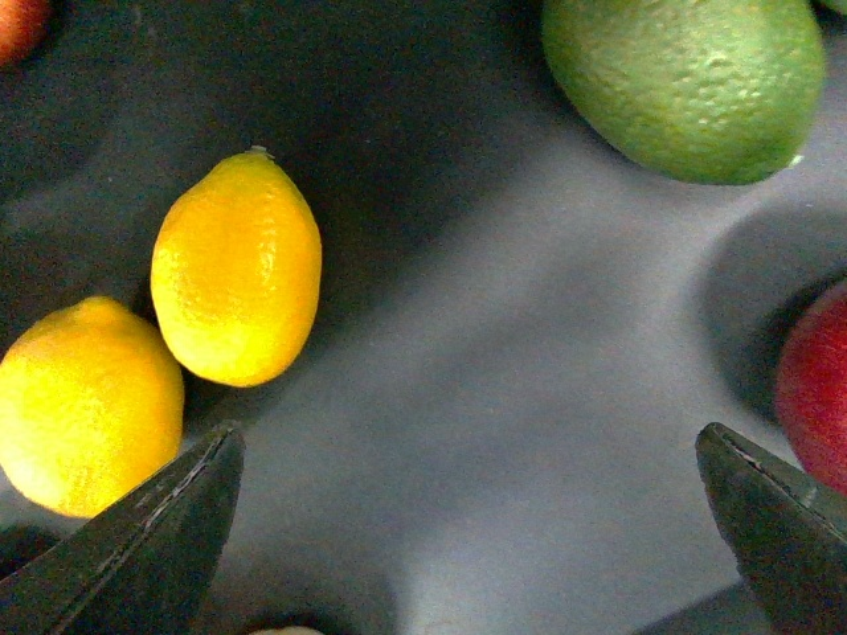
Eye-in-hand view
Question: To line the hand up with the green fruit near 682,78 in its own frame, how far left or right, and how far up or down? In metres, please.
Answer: right: 0.061 m, up: 0.057 m

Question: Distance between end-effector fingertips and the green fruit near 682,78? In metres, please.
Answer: roughly 0.114 m

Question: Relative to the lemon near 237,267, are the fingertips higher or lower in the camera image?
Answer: lower

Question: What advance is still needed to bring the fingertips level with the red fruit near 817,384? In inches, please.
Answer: roughly 2.1 in

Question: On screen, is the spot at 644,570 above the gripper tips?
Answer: no

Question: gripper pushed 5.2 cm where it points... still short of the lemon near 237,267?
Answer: yes

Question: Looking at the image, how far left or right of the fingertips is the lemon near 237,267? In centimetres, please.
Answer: left: 6.7 cm

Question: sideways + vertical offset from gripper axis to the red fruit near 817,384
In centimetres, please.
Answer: right: 11.2 cm, down: 2.6 cm

